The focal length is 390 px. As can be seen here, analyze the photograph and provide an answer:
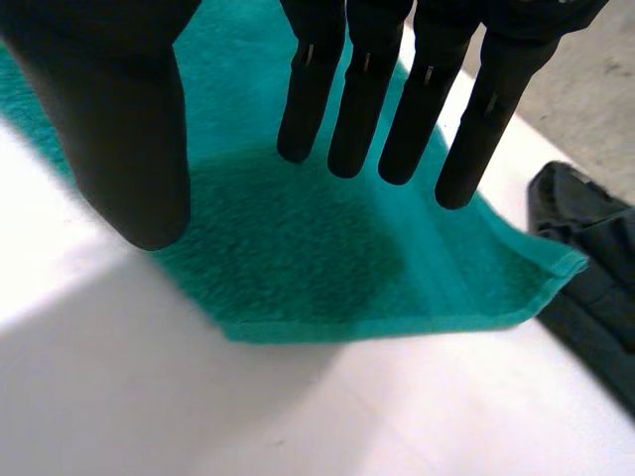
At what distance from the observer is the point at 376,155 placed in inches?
9.41

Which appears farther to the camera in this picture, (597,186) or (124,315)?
(597,186)

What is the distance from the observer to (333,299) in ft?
0.519

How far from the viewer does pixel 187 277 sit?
13.4cm

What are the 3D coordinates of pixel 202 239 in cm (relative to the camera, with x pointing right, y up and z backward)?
(-4.2, -0.2, -14.6)

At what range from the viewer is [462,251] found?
22.2 centimetres

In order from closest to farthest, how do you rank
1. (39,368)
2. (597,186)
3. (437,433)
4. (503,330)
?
(39,368) → (437,433) → (503,330) → (597,186)

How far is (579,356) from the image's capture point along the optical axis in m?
0.215

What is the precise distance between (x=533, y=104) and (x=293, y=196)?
0.506 meters

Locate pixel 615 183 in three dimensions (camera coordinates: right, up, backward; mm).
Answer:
(432, 73, -554)

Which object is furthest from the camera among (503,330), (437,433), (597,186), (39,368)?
(597,186)

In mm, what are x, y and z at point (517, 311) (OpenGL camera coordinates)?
(107, -41, -204)

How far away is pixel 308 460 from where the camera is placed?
122 millimetres

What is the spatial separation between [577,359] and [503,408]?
7.6 centimetres

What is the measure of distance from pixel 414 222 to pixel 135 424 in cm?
16.2

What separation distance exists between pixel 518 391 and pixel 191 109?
20.0cm

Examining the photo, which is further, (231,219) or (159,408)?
(231,219)

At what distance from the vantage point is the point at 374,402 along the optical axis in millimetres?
142

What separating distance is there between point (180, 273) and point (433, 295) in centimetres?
11.8

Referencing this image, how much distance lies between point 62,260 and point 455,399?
0.505 ft

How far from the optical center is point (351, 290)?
0.166m

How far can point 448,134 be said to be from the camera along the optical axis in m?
0.346

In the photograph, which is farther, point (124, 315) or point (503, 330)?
point (503, 330)
